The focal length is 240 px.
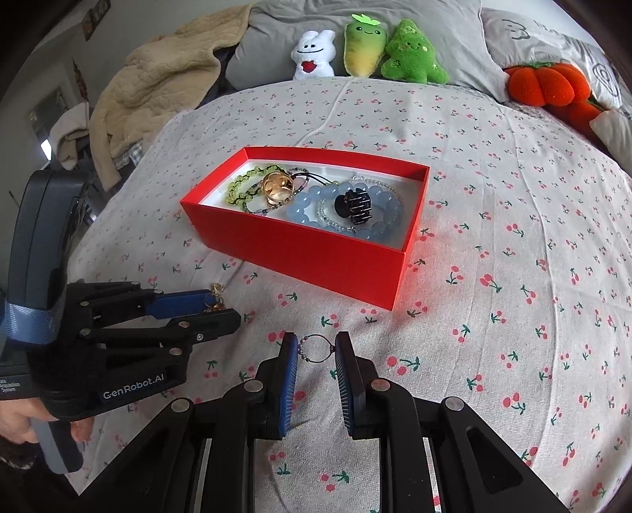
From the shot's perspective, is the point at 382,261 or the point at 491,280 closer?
the point at 382,261

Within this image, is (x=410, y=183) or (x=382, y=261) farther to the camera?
(x=410, y=183)

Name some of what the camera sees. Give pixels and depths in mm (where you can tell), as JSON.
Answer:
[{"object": "orange pumpkin plush", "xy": [541, 85]}, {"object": "red box", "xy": [316, 253], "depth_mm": 140}, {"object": "cherry-print sheet", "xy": [494, 276], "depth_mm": 144}, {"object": "beige blanket", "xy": [158, 87]}, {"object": "small beaded wire ring", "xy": [316, 349]}, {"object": "blue bead bracelet", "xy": [316, 209]}]

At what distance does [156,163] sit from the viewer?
46.5 centimetres

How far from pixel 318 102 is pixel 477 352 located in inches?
16.86

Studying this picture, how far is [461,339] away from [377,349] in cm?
5.4

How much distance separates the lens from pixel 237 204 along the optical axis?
0.185 m

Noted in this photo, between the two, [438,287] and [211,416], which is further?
[438,287]

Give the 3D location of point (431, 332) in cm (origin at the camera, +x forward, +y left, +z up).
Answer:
(13.3, -6.9, -3.3)

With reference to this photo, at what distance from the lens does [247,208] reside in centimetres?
18.1

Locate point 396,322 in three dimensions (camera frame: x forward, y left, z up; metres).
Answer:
(0.143, -0.049, -0.028)

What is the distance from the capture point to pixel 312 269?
15.5 centimetres

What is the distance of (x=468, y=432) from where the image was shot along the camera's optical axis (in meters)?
0.050

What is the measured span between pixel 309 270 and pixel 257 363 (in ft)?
0.226

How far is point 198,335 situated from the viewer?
0.128 m

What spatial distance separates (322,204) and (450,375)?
0.137m

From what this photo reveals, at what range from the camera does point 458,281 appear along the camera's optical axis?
149 millimetres

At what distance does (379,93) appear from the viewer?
1.024ft
